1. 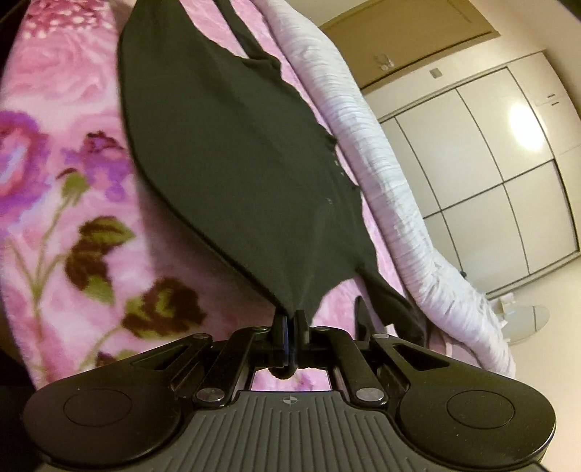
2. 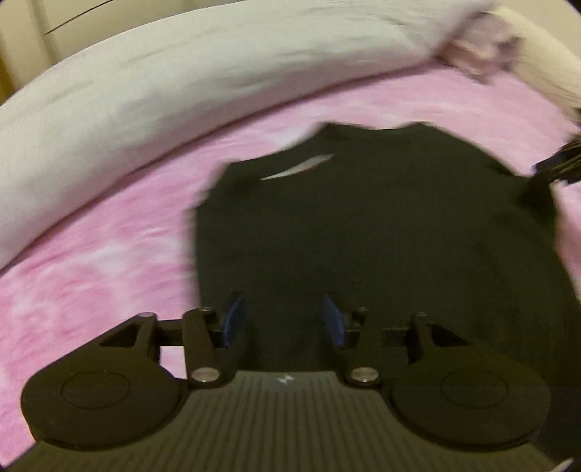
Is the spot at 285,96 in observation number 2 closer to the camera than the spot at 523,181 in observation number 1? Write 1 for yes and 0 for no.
1
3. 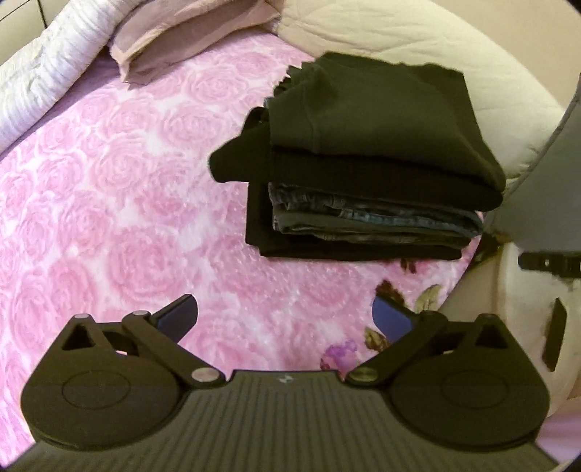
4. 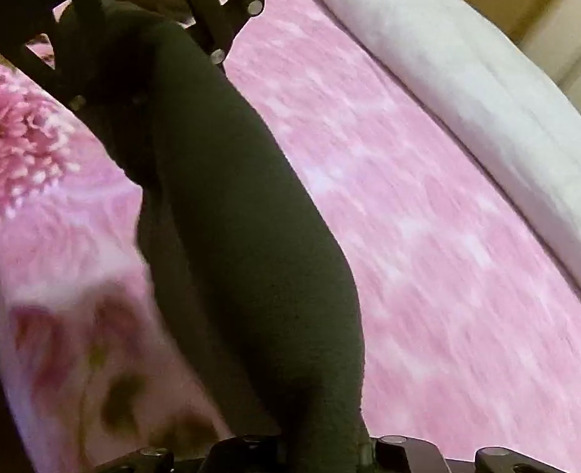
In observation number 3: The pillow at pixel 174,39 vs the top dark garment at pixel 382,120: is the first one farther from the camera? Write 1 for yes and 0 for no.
1
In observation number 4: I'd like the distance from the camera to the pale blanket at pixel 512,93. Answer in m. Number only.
0.89
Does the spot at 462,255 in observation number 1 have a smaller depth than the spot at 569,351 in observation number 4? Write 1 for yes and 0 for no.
0
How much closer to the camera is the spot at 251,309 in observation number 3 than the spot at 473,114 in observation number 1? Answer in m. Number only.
1.10
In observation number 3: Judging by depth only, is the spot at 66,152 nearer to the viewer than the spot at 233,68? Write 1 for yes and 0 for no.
1
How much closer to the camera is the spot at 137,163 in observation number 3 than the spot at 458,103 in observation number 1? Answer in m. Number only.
1.05
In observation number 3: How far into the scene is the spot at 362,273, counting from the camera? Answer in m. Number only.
0.38
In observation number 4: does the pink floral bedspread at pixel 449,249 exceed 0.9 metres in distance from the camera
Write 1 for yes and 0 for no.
0
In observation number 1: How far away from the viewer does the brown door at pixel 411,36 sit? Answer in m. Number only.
1.43
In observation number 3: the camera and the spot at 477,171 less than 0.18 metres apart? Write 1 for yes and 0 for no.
0
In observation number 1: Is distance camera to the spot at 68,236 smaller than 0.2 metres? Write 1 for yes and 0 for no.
1
